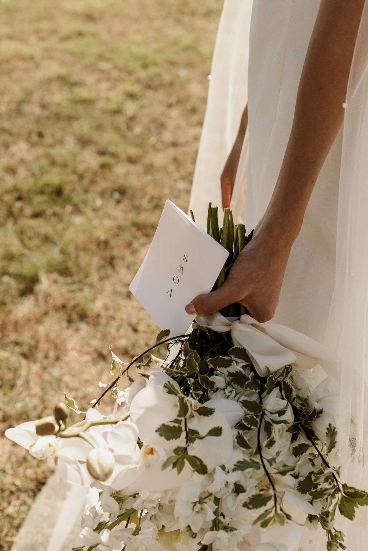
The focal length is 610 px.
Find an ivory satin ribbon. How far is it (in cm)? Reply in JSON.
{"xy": [274, 345], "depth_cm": 58.2}
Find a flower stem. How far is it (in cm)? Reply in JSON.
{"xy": [261, 456], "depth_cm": 51.0}
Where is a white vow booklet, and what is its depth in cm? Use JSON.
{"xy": [176, 270], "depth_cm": 63.5}
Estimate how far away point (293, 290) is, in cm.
74.0
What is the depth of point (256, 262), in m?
0.628
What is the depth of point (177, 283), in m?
0.640
